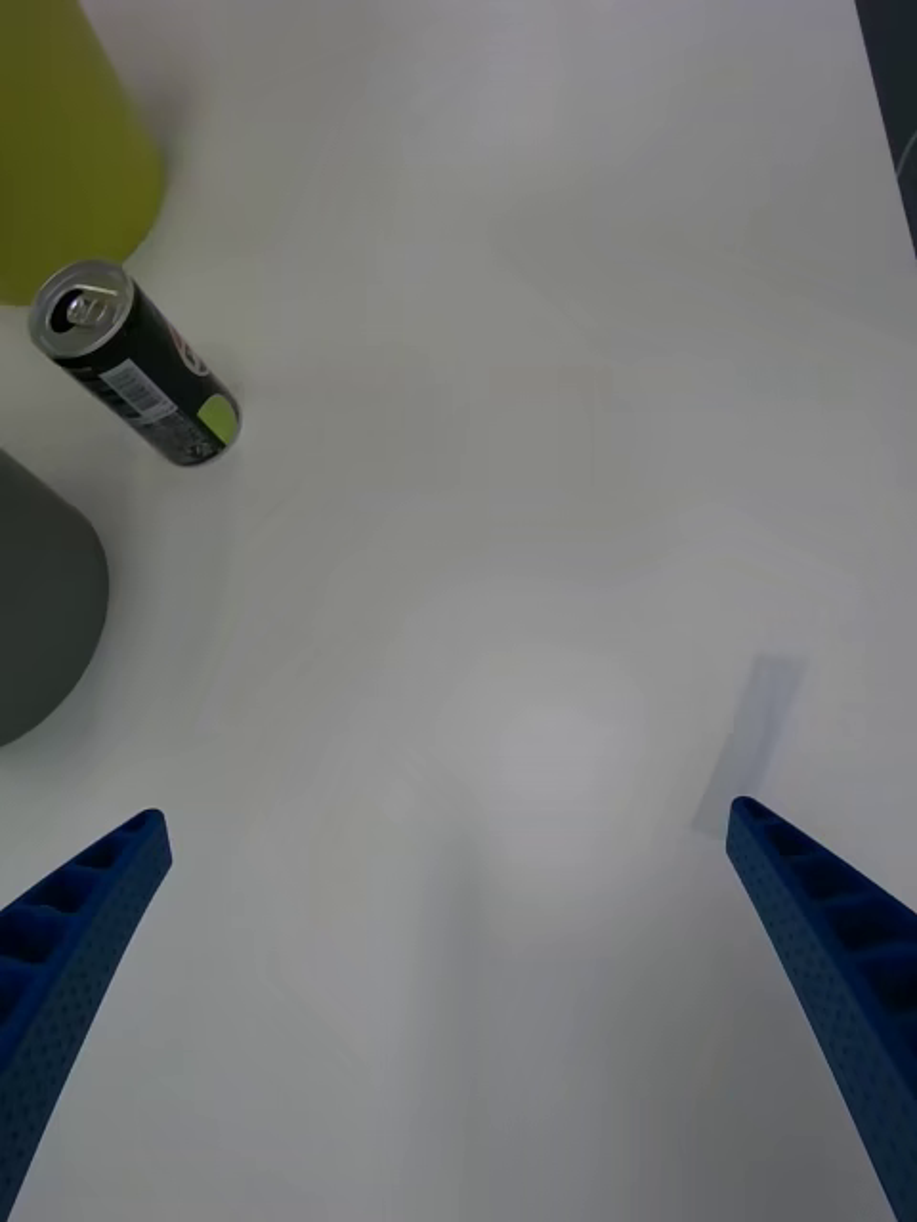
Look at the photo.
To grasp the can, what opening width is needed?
51 millimeters.
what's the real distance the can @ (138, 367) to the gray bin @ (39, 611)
125 millimeters.
